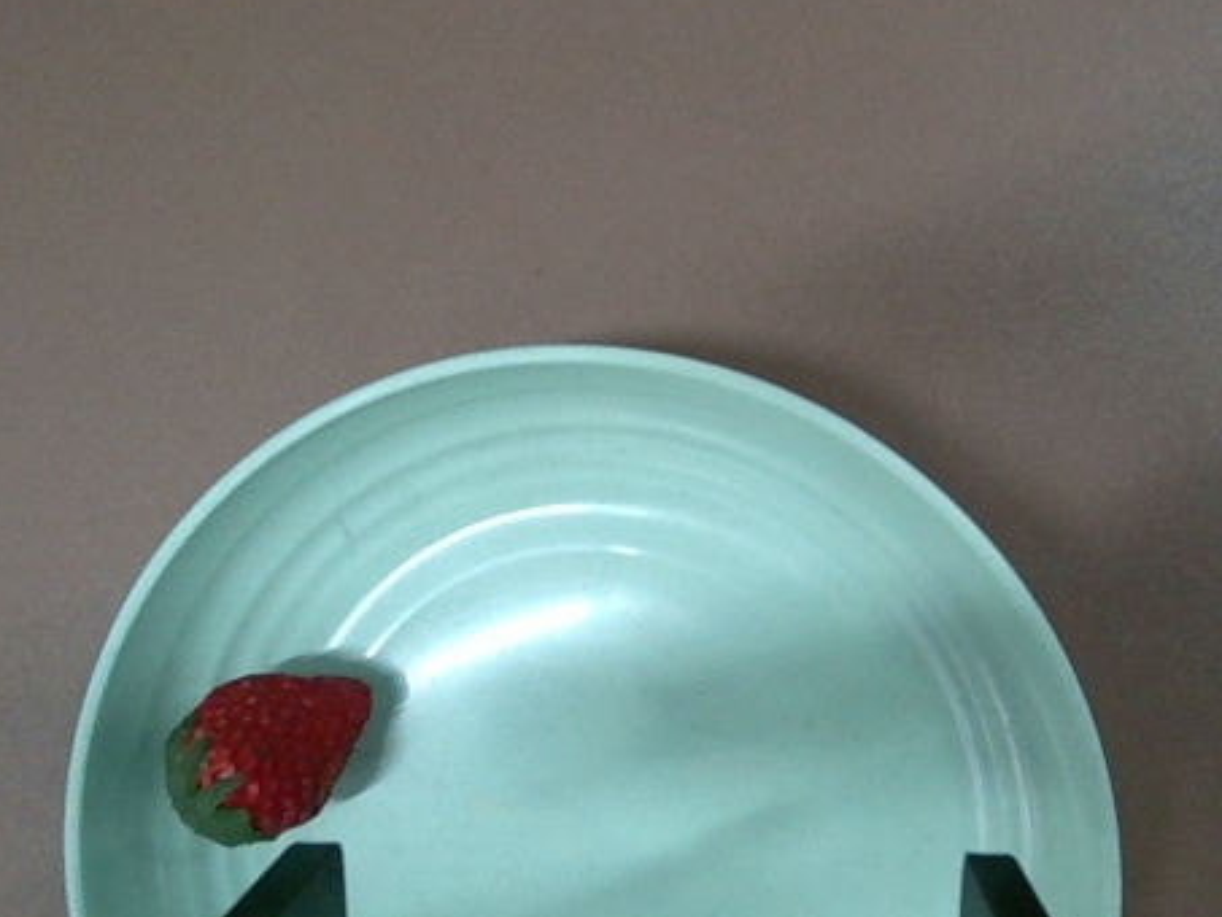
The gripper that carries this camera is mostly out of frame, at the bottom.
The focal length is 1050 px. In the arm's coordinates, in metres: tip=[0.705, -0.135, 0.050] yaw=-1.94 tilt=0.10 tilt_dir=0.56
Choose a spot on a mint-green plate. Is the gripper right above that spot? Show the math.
Mint-green plate: pixel (732, 686)
Spot straight below the gripper: (689, 814)
Error right in the image ≈ 0.009 m
Error up in the image ≈ 0.026 m
Image right, in the arm's axes = (cos(yaw), sin(yaw)) = (cos(-1.94), sin(-1.94)) = (-0.361, -0.933)
Image up, in the arm's axes = (-sin(yaw), cos(yaw)) = (0.933, -0.361)
Move = error right × image right + error up × image up = 0.009 × (-0.361, -0.933) + 0.026 × (0.933, -0.361) = (0.021, -0.018) m
New position = tip + move = (0.705, -0.135) + (0.021, -0.018) = (0.726, -0.153) m
Distance to move = √(0.021² + (-0.018)²) = 0.028 m
Lined up (within 0.02 m)? 0.028 ≥ 0.02, so no
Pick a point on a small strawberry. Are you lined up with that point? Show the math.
Small strawberry: pixel (260, 753)
Spot straight below the gripper: (689, 814)
Error right in the image ≈ -0.077 m
Error up in the image ≈ 0.019 m
Image right, in the arm's axes = (cos(yaw), sin(yaw)) = (cos(-1.94), sin(-1.94)) = (-0.361, -0.933)
Image up, in the arm's axes = (-sin(yaw), cos(yaw)) = (0.933, -0.361)
Move = error right × image right + error up × image up = -0.077 × (-0.361, -0.933) + 0.019 × (0.933, -0.361) = (0.046, 0.065) m
New position = tip + move = (0.705, -0.135) + (0.046, 0.065) = (0.751, -0.070) m
Distance to move = √(0.046² + 0.065²) = 0.080 m
Lined up (within 0.02 m)? 0.080 ≥ 0.02, so no
